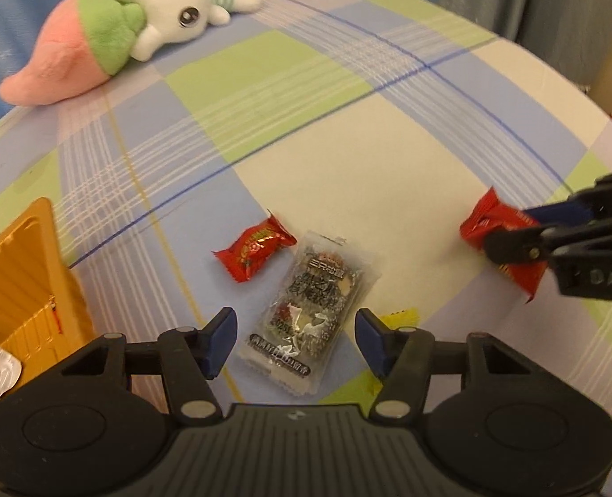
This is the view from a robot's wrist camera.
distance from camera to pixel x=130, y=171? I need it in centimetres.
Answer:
26 cm
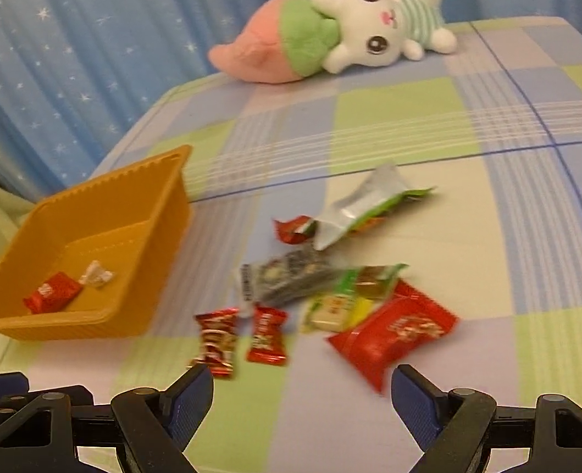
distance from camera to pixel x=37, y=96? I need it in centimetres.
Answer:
100 cm
